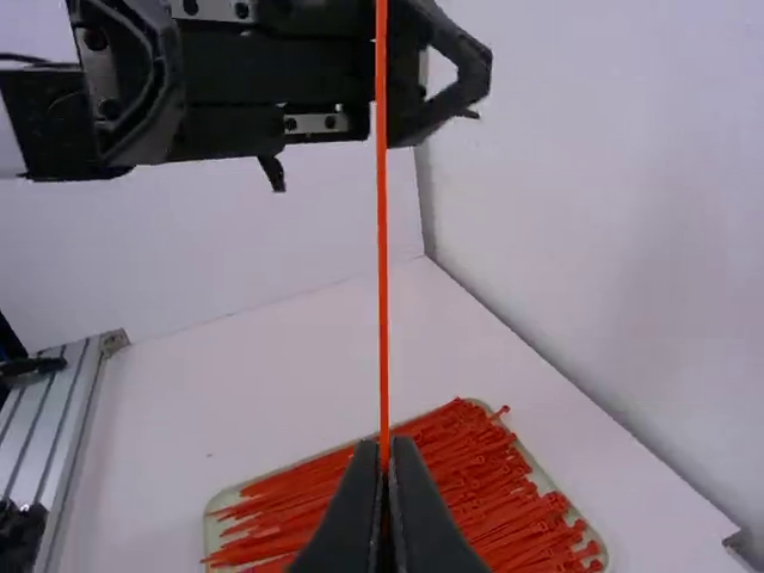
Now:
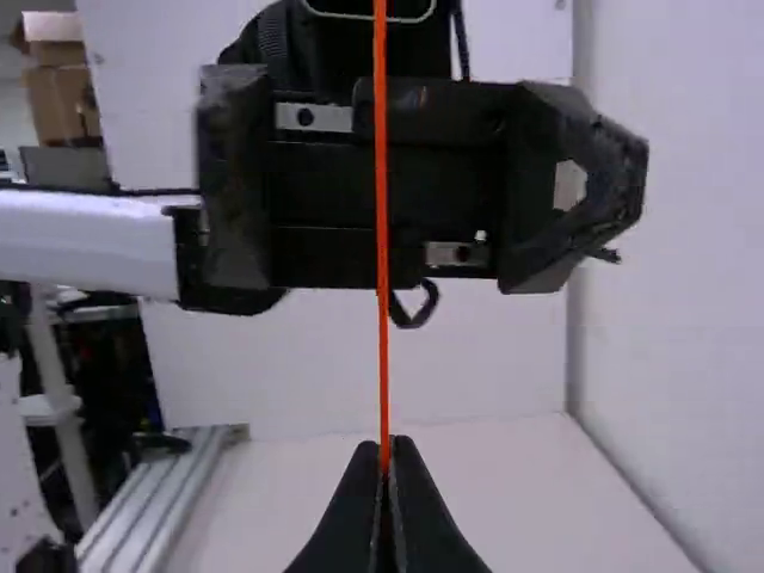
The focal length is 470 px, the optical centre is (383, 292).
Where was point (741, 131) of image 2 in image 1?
out of view
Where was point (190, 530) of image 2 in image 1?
[92, 435]
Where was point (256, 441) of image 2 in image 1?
[136, 343]
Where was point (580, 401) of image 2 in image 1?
[436, 243]
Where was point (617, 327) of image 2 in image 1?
[459, 170]
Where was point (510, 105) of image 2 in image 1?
moved
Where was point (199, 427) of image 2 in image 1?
[69, 344]
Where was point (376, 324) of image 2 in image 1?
[236, 202]
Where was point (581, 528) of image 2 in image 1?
[448, 341]
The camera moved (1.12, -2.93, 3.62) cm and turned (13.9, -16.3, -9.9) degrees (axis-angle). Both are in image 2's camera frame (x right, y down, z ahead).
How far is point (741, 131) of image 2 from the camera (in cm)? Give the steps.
Same point in image 1: out of view, so can't triangulate
Depth by eye: about 47.7 cm
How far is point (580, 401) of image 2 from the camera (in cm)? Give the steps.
Same point in image 1: (436, 243)
Lens distortion: small
Without the rotation = (436, 243) rotated by (-13.9, 16.3, 9.9) degrees = (579, 382)
Shift in y = 382 - 401 = -19 px
Pixels from centre = 382 - 292 = 90 px
Depth = (focal length * move down - pixels from centre * move ahead) / shift = (470 * (-2.93) - 90 * 3.62) / (-19) = (-1377.1 - 325.8) / (-19) = -1702.9 / (-19) = 89.6 cm
